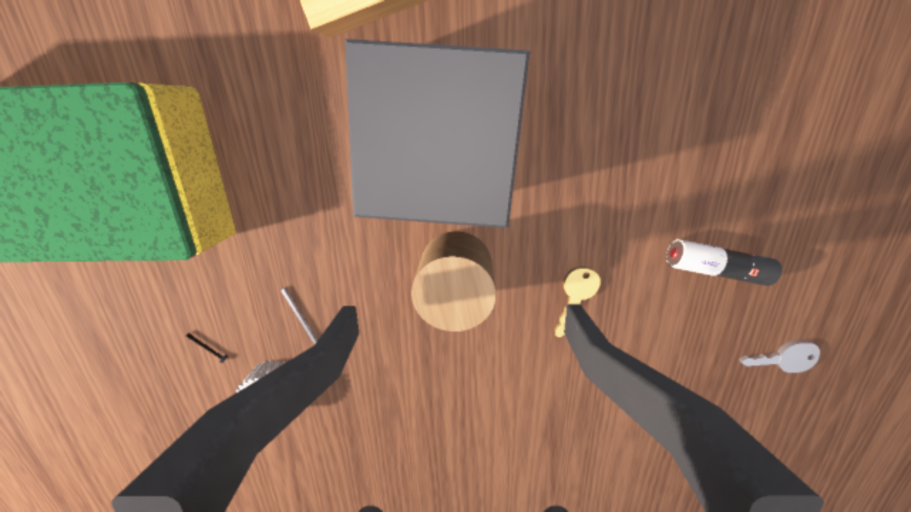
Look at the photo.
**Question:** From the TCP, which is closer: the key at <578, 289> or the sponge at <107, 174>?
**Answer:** the key

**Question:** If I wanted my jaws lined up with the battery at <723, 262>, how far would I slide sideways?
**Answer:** right: 128 millimetres

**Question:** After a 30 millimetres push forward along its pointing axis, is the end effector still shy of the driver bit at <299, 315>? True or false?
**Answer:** true

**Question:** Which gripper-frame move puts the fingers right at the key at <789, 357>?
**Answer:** right: 187 millimetres; down: 49 millimetres; forward: 41 millimetres

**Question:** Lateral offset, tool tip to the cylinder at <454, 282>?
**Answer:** left: 3 millimetres

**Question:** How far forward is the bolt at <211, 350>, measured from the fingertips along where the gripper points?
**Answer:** roughly 54 millimetres

